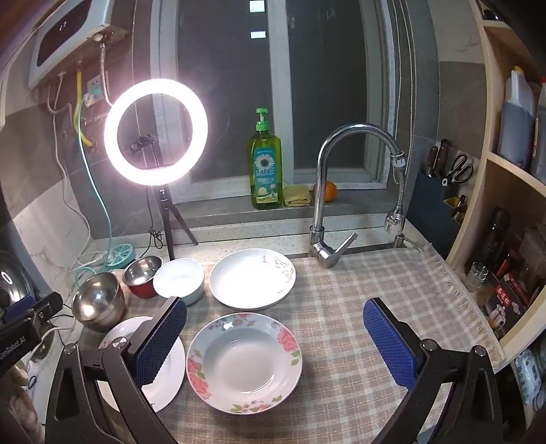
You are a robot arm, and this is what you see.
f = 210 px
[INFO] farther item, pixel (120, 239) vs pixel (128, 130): pixel (120, 239)
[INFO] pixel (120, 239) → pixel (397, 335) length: 796 millimetres
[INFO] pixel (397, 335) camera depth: 71 millimetres
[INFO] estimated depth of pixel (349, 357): 295 millimetres
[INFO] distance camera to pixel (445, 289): 389 millimetres
